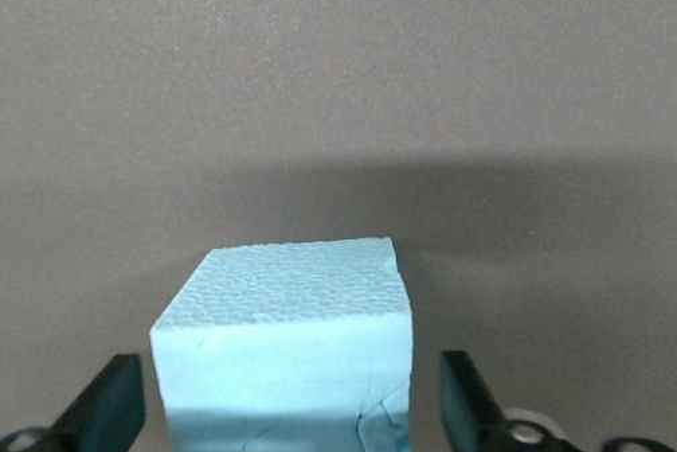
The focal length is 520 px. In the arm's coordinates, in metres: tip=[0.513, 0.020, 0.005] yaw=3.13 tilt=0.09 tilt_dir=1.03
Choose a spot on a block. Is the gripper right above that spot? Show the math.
Block: at (281, 347)
Spot straight below the gripper: (293, 387)
Gap right in the picture ≈ 0.005 m, after correcting for the viewing angle (in raw pixels, the point is left of the landing spot)
Gap up in the picture ≈ 0.038 m
Picture right, in the arm's axes = (cos(yaw), sin(yaw)) = (cos(3.13), sin(3.13)) = (-1.000, 0.012)
Picture up, in the arm's axes = (-sin(yaw), cos(yaw)) = (-0.012, -1.000)
Move = gap right × picture right + gap up × picture up = 0.005 × (-1.000, 0.012) + 0.038 × (-0.012, -1.000) = (-0.005, -0.038) m
Goal = tip + move = (0.513, 0.020) + (-0.005, -0.038) = (0.508, -0.018) m
Length of the move = √((-0.005)² + (-0.038)²) = 0.038 m
Lined up (within 0.02 m)? 0.038 ≥ 0.02, so no
